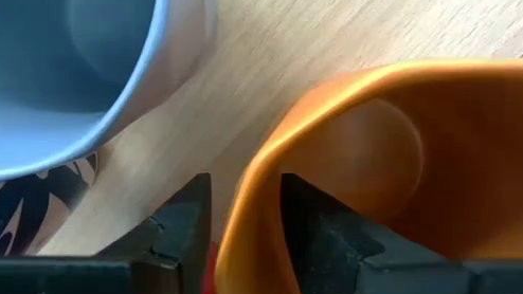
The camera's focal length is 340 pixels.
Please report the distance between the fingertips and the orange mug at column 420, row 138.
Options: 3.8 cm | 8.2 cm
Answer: 8.2 cm
